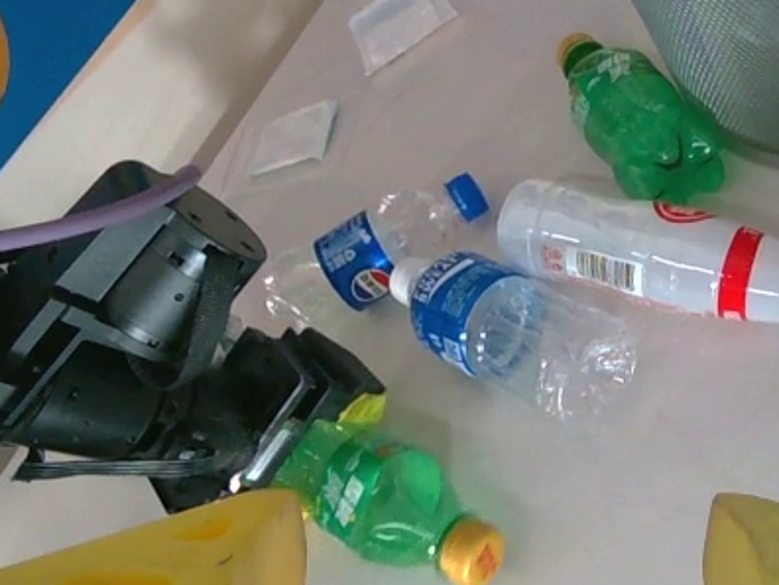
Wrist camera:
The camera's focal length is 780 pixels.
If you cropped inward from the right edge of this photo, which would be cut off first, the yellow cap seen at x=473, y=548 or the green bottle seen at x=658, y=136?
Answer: the green bottle
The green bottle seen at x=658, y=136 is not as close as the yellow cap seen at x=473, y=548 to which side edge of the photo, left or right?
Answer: left
